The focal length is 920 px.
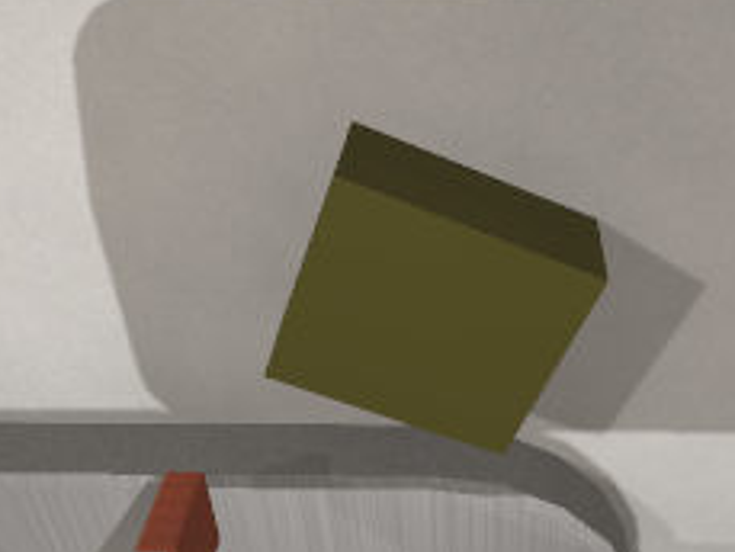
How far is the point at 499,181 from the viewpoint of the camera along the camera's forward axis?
113 millimetres

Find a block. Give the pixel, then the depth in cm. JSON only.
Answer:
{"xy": [434, 293], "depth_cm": 10.5}

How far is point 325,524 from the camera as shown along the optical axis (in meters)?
0.144

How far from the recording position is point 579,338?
12.4 cm

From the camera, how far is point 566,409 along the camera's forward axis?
130mm

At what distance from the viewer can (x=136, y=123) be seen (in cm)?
11.6

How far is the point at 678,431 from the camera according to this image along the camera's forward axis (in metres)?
0.130

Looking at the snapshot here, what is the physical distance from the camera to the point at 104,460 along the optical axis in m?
0.134

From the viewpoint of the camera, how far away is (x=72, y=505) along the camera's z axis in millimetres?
147
